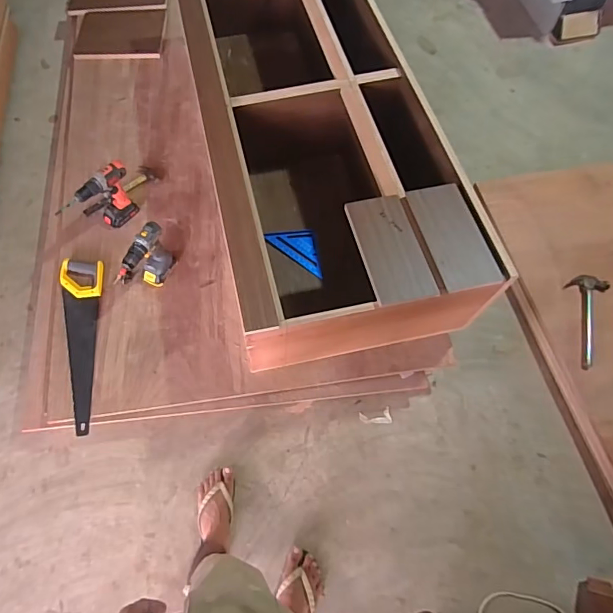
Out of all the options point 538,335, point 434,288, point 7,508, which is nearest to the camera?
point 434,288

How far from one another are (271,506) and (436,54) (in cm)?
208.5

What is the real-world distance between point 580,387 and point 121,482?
4.609 feet

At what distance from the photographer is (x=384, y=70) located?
147.9 cm

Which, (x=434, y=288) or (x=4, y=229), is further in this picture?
(x=4, y=229)

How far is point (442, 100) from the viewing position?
78.13 inches

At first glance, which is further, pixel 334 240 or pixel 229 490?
pixel 334 240

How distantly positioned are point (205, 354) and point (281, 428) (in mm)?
332

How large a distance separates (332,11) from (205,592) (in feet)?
5.77

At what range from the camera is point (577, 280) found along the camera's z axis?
1.61m

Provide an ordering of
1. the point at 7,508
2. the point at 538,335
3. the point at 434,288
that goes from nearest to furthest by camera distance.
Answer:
the point at 434,288 < the point at 7,508 < the point at 538,335

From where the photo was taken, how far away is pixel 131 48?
1855mm

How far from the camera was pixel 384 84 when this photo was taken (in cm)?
149.6

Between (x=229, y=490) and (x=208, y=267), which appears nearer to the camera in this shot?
(x=229, y=490)

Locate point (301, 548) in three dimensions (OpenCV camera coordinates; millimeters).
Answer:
(-21, 673, 1311)

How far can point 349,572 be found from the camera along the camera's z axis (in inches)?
50.82

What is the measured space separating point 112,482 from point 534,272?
1.48 metres

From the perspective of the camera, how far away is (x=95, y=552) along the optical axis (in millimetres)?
1254

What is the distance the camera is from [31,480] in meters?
1.31

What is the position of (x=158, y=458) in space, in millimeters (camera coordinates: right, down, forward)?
(-455, 459, 1362)

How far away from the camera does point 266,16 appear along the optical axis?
1818 millimetres

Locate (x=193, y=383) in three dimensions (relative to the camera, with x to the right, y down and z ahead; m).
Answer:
(-0.339, 0.224, 1.326)

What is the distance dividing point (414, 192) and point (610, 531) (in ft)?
3.52
